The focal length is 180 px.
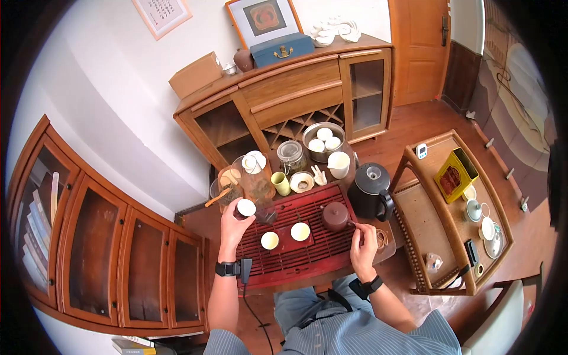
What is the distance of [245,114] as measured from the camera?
39.47 inches

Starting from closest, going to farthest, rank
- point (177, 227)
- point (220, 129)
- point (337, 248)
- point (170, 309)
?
1. point (337, 248)
2. point (170, 309)
3. point (177, 227)
4. point (220, 129)

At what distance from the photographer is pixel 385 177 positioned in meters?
0.454

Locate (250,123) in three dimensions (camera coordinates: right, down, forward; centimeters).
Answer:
(-20.4, -37.7, 105.8)

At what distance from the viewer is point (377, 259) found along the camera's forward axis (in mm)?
486

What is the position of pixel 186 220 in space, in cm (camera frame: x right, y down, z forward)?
(-92.0, 32.6, 151.3)

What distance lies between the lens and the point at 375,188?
0.451 metres

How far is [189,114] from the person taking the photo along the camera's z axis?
88.7cm

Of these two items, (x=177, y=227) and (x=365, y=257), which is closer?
(x=365, y=257)

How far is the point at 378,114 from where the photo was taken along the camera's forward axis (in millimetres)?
1587

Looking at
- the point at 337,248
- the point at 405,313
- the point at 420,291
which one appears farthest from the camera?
the point at 420,291

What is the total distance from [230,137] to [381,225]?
1063mm

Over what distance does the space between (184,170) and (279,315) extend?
110.5 cm

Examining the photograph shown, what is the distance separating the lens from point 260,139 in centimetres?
117.8

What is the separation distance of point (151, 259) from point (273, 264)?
0.819 metres

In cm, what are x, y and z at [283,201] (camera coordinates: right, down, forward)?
(-0.2, 5.6, 61.3)

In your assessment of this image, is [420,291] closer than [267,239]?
No

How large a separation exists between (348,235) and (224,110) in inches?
46.32

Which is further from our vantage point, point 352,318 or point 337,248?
point 337,248

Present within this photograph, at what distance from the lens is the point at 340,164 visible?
1.930ft

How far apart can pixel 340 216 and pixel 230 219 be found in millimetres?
290

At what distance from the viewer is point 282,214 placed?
59.8 centimetres

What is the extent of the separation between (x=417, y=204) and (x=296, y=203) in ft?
2.939
